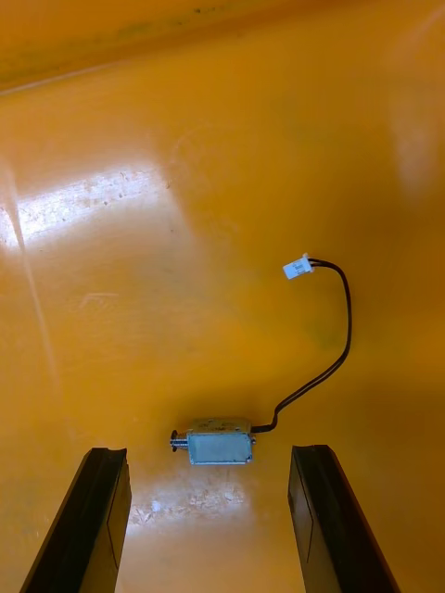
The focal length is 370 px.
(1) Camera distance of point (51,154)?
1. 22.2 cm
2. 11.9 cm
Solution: 2.
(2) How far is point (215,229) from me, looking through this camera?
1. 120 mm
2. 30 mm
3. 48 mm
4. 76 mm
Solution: 1.
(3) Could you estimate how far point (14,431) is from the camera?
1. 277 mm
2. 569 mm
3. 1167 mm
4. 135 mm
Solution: 4.
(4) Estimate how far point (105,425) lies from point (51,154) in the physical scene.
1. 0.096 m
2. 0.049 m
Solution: 1.
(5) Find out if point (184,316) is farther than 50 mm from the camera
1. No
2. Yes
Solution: 2.
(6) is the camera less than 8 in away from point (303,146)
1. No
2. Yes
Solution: 2.
